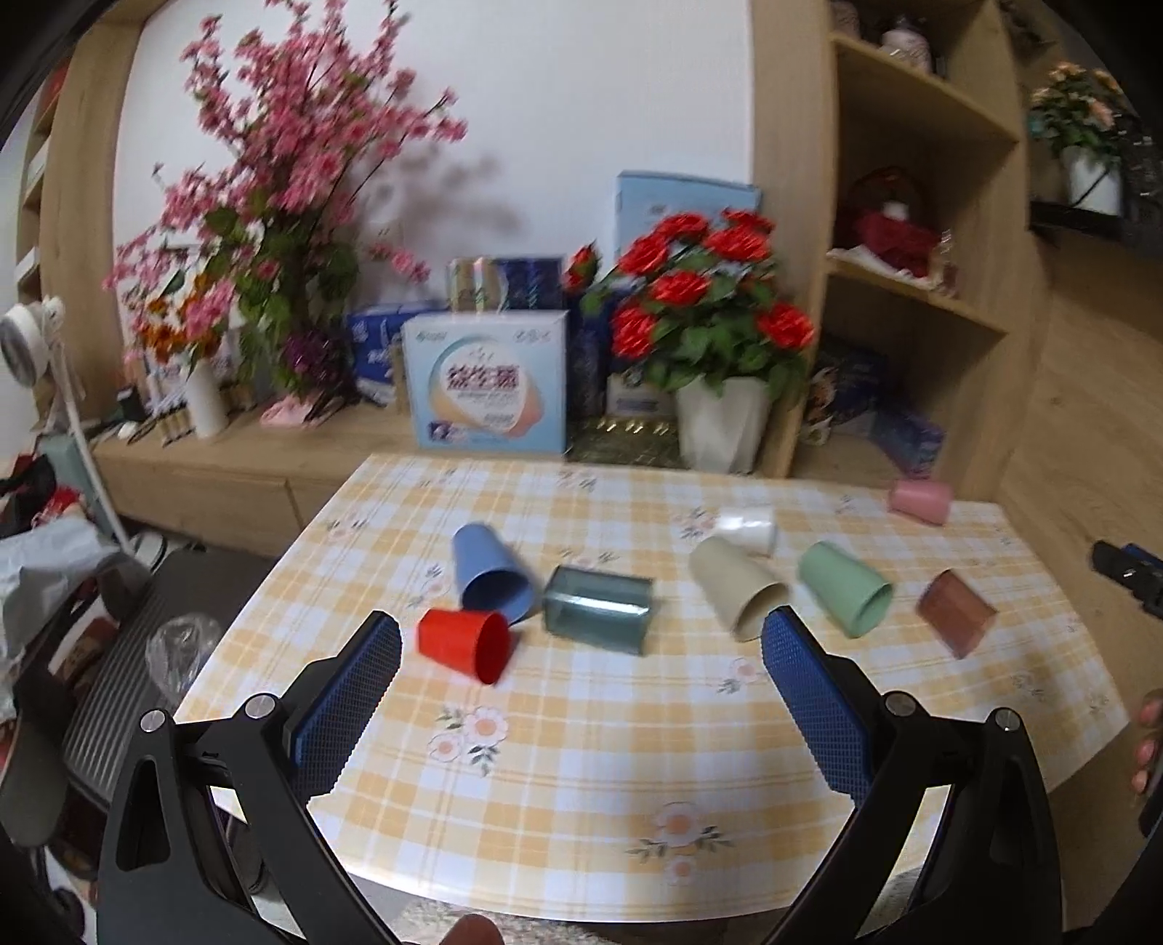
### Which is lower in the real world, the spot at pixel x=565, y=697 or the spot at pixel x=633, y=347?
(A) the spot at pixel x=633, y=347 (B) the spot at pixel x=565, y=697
B

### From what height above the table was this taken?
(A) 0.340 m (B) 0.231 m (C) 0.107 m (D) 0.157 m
A

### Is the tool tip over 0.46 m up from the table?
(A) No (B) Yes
A

